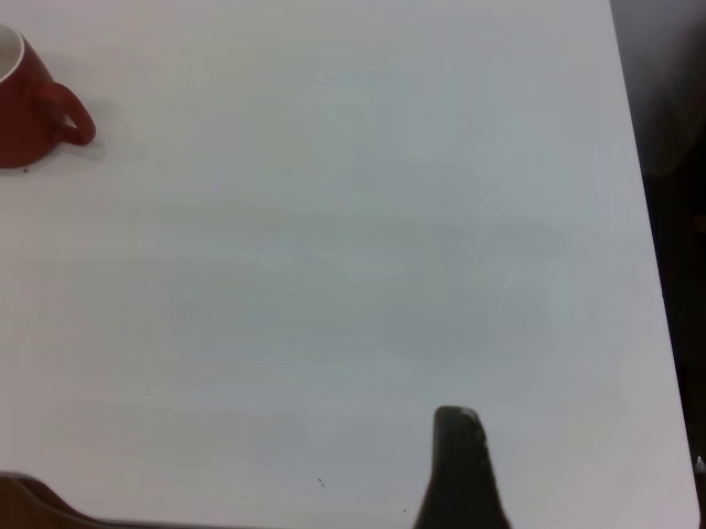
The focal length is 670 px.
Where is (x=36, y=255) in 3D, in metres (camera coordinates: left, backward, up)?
(0.244, -0.534, 0.012)

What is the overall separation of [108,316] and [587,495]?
36.5 cm

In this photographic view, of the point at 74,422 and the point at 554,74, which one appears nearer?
the point at 74,422

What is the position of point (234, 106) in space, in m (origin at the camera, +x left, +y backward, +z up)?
(0.102, -0.613, 0.149)

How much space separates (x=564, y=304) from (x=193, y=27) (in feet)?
1.427

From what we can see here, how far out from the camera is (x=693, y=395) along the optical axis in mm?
676

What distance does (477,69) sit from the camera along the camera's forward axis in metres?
0.641

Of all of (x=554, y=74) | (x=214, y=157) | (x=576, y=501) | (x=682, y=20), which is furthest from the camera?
(x=682, y=20)

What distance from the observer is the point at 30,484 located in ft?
1.478

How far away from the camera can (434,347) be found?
19.86 inches

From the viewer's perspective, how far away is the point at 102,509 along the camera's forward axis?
44.4cm

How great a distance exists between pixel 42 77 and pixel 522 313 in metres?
0.413

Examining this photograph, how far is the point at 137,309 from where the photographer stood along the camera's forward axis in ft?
1.686

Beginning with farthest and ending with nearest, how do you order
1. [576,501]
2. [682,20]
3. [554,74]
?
[682,20]
[554,74]
[576,501]

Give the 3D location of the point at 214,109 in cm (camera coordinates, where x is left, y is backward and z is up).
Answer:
(12.0, -61.0, 14.6)

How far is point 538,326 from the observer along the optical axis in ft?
1.690

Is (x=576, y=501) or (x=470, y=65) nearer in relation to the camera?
(x=576, y=501)

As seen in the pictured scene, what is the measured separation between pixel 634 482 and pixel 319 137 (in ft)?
1.214

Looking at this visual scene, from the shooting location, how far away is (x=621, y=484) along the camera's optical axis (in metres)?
0.460

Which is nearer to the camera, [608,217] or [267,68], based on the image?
[608,217]

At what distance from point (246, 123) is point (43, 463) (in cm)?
32.1

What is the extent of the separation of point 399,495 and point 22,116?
1.312ft

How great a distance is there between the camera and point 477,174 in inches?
22.93
